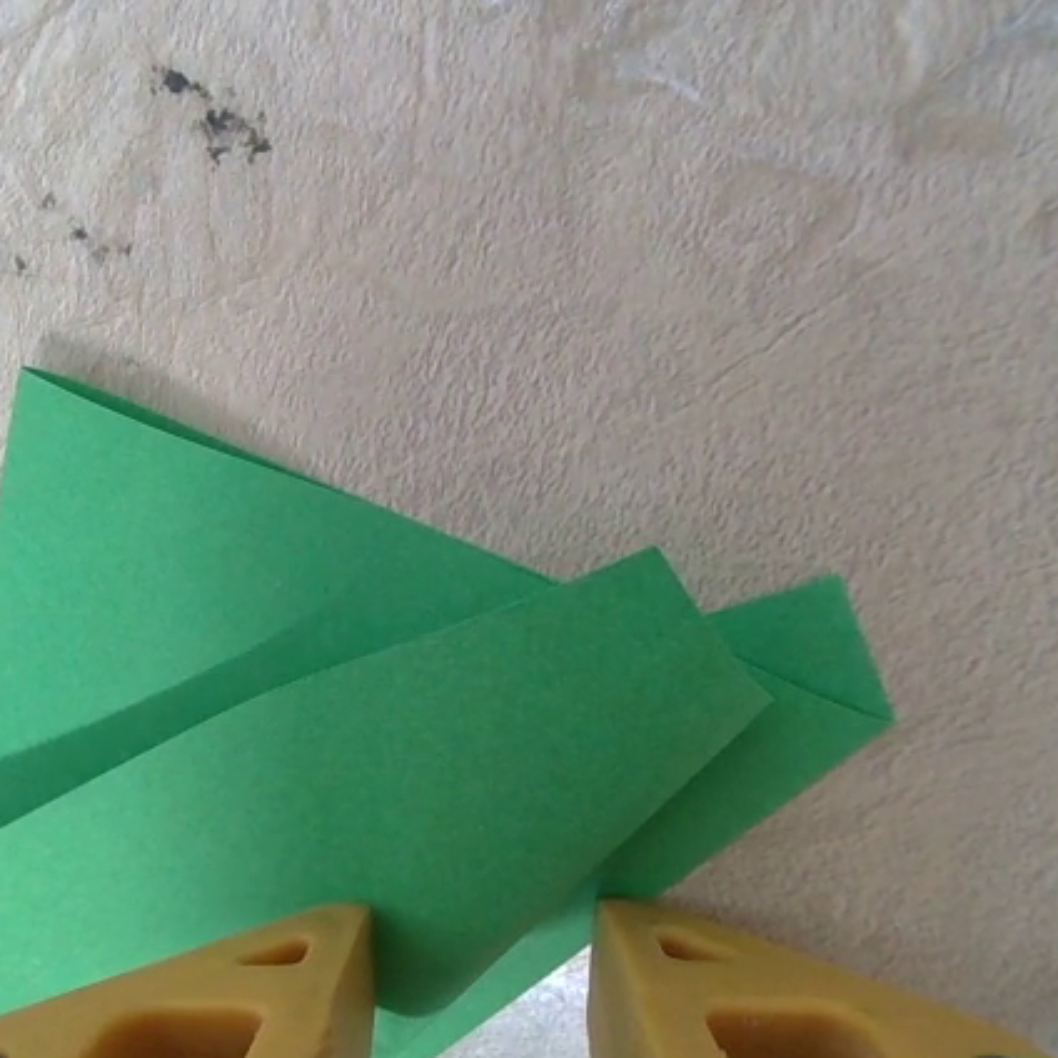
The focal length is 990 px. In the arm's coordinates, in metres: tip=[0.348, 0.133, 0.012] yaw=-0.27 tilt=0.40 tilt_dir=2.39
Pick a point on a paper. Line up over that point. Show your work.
Paper: pixel (233, 657)
Where the gripper would land: (488, 944)
Offset right in the picture ≈ -0.026 m
Offset up in the picture ≈ 0.026 m
Picture right, in the arm's axes = (cos(yaw), sin(yaw)) = (cos(-0.27), sin(-0.27)) = (0.964, -0.267)
Picture up, in the arm's axes = (-sin(yaw), cos(yaw)) = (0.267, 0.964)
Move = offset right × picture right + offset up × picture up = -0.026 × (0.964, -0.267) + 0.026 × (0.267, 0.964) = (-0.018, 0.032) m
Target = tip + move = (0.348, 0.133) + (-0.018, 0.032) = (0.330, 0.165) m
Length of the move = √((-0.018)² + 0.032²) = 0.037 m
Already lined up (within 0.02 m)? 0.037 ≥ 0.02, so no
